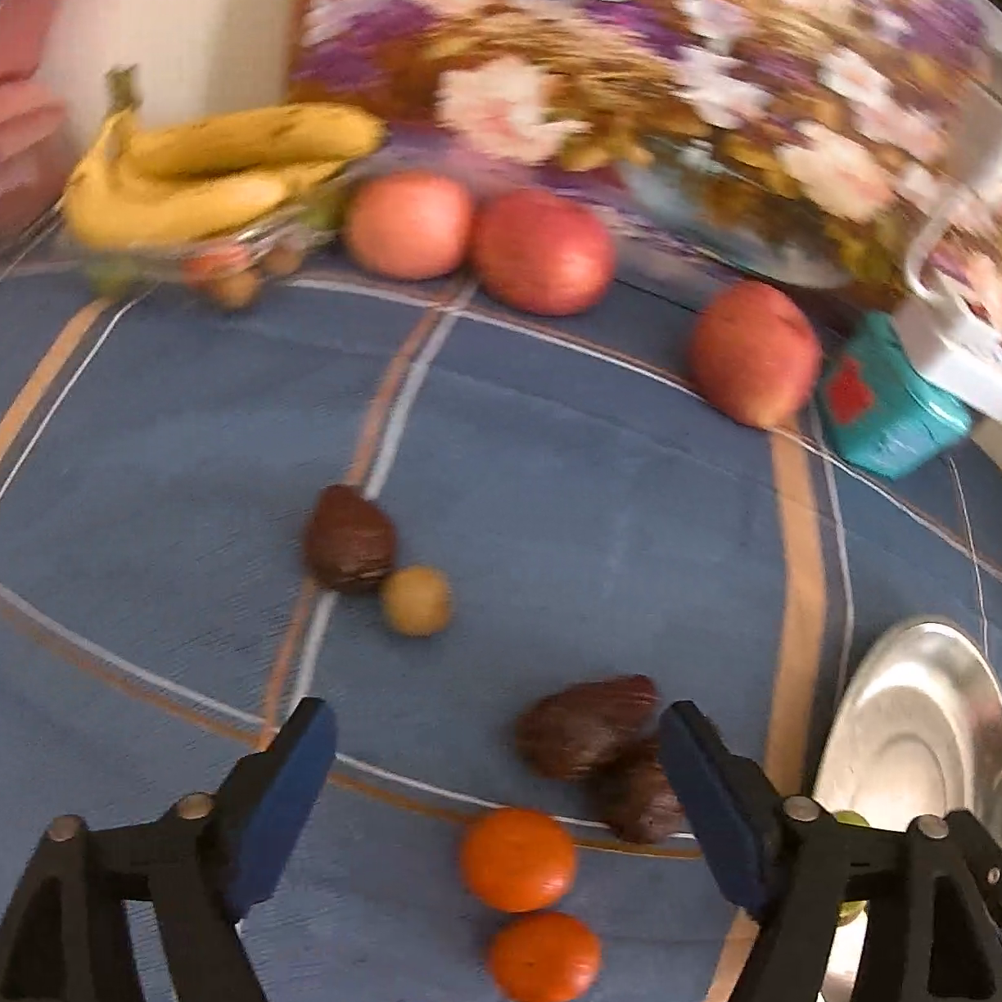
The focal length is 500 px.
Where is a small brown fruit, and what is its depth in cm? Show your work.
Pixel: (417, 595)
Edges: (416, 565), (416, 636)
Apparent size = 636 - 565 = 71 px
True size ≈ 2.4 cm
Depth = focal length × true size / apparent size = 500 × 2.4 / 71 = 16.9 cm
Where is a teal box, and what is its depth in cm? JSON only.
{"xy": [891, 421], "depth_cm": 22.3}
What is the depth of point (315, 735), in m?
0.09
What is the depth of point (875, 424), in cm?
23.4
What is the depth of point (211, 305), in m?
0.23
